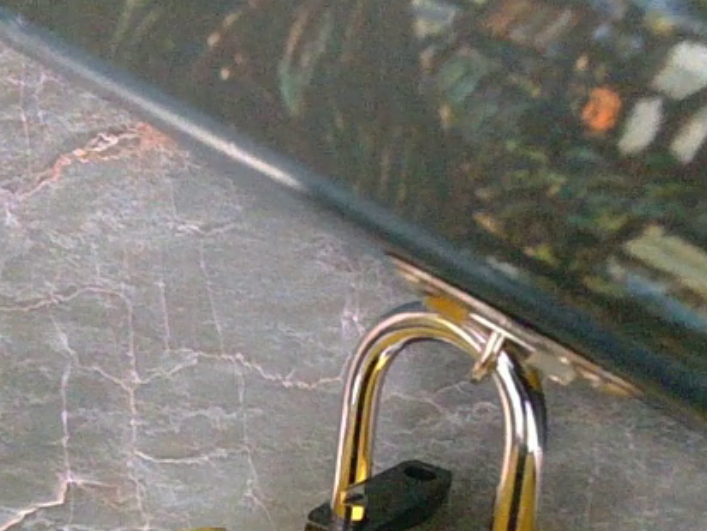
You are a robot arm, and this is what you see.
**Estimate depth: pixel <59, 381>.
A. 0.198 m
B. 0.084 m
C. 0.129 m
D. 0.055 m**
C.

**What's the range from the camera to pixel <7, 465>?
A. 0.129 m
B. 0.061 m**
A.

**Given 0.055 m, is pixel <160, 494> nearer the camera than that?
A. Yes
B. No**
B.

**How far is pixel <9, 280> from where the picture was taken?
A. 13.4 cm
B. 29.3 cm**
A.

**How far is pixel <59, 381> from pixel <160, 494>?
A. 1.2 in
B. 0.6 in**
A.

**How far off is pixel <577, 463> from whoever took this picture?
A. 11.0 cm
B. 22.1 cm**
A.

